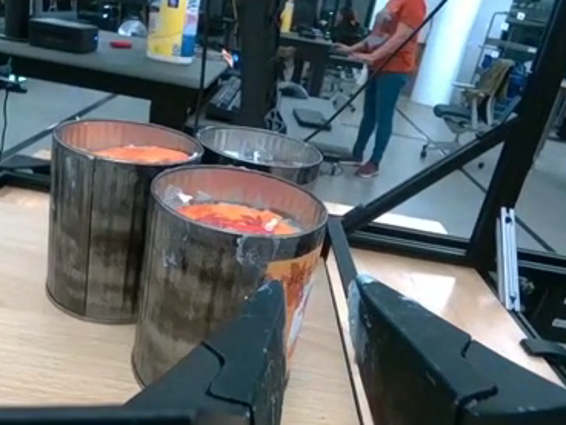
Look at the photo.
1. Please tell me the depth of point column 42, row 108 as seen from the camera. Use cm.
Its depth is about 365.0 centimetres.
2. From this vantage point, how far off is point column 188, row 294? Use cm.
I'd say 18.6 centimetres.
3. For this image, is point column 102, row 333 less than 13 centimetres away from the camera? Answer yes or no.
No.
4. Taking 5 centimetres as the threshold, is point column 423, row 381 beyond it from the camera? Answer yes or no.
Yes.
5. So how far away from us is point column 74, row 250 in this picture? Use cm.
Maybe 23.6 centimetres.
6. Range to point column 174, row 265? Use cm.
The camera is 18.5 centimetres from point column 174, row 265.
